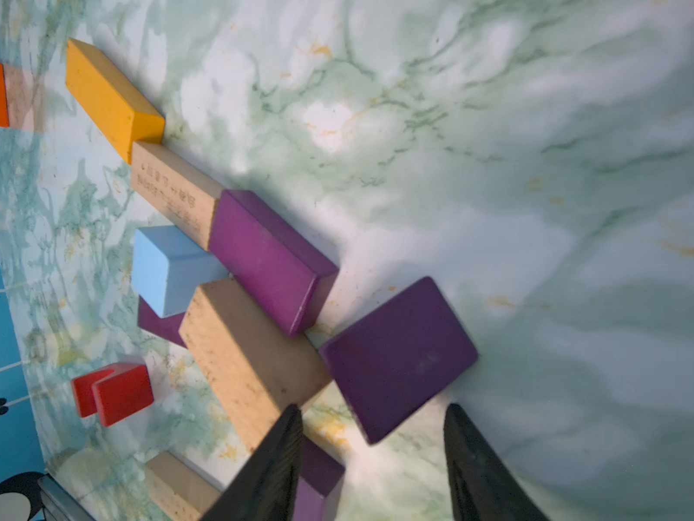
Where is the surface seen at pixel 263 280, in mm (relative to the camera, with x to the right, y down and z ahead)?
(-33, 7, 121)

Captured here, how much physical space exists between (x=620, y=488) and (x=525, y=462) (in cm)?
2.3

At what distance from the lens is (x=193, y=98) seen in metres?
0.155

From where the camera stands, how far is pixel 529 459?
0.087 meters

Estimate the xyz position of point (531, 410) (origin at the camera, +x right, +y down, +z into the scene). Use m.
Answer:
(0.056, 0.042, 0.085)

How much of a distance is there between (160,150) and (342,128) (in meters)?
0.113

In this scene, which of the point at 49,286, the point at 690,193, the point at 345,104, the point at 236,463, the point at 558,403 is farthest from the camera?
the point at 49,286

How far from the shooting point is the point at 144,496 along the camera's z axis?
0.261 meters

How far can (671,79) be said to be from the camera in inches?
2.36

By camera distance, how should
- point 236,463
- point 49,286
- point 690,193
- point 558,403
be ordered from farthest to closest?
point 49,286
point 236,463
point 558,403
point 690,193

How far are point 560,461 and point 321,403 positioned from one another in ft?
0.290

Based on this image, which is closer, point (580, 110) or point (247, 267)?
point (580, 110)

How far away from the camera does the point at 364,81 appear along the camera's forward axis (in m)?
0.101

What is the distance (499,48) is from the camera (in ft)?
0.255

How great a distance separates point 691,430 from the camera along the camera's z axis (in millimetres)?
66

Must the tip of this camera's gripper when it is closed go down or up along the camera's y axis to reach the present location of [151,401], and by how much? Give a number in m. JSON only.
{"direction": "down", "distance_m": 0.047}

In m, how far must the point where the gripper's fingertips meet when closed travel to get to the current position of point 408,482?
0.039

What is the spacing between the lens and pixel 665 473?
6.9 cm

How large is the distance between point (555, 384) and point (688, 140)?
64 millimetres

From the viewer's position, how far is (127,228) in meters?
0.214

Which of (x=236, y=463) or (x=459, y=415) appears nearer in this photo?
(x=459, y=415)

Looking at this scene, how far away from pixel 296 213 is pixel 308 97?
0.043m

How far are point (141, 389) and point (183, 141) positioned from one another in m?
0.167

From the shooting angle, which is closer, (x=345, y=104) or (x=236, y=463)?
(x=345, y=104)

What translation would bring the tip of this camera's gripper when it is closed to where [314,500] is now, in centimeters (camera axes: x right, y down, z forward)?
(-2.0, 4.2, 2.5)

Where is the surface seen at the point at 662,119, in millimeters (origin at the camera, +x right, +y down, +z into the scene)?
(73, -30, 62)

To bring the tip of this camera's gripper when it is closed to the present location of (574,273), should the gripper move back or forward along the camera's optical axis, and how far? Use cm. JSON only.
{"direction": "back", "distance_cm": 2.1}
